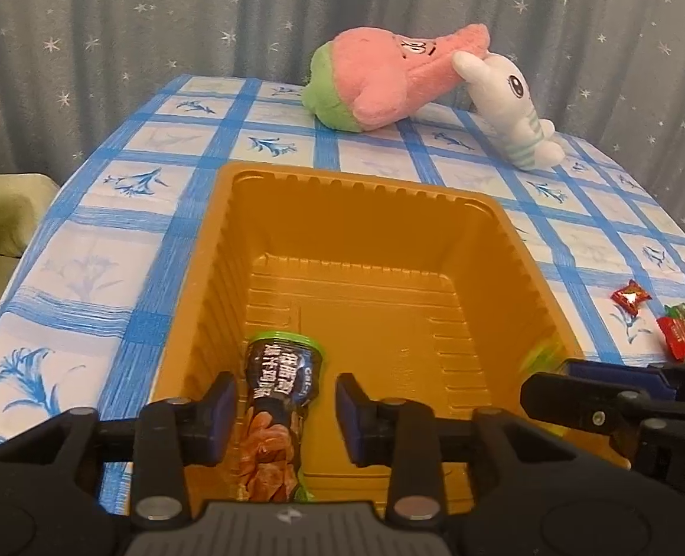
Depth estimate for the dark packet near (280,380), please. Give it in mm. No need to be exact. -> 230
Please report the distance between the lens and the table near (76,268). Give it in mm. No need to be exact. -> 281
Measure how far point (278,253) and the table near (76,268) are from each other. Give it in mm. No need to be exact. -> 154
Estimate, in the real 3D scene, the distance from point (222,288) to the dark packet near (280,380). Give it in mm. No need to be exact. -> 59
